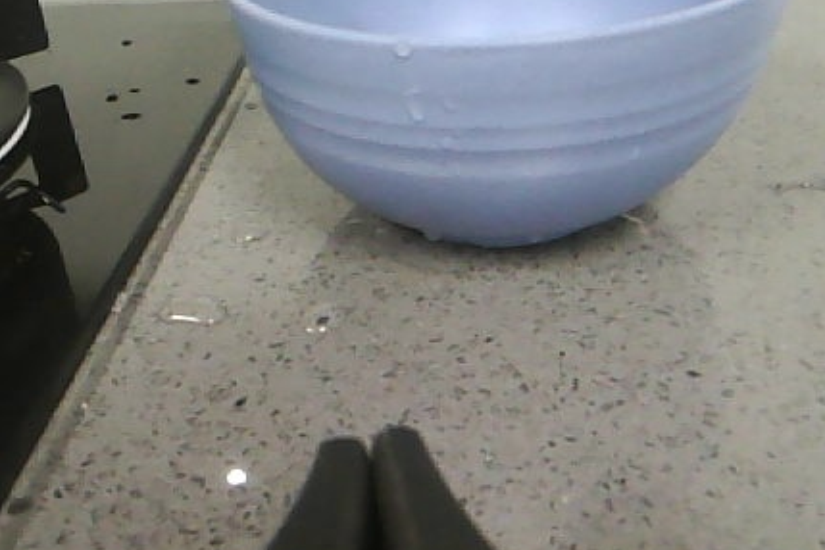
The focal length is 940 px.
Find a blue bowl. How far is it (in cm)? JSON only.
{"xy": [514, 54], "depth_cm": 18.8}
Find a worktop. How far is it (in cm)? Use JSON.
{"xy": [714, 441], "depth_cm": 19.2}
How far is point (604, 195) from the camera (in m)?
0.225
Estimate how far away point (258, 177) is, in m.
0.309
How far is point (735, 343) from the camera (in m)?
0.217
